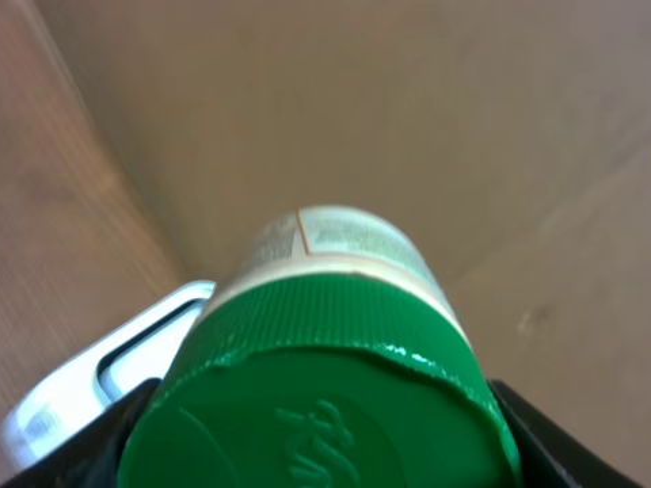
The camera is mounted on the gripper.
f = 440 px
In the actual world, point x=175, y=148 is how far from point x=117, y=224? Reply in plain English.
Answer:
From point x=175, y=148 to point x=117, y=224 it is 3.3 inches.
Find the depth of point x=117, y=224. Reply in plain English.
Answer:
By my estimate, point x=117, y=224 is 14.9 inches from the camera.
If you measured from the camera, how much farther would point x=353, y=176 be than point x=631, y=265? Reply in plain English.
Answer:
The camera's distance to point x=353, y=176 is greater than its distance to point x=631, y=265 by 3.3 inches.
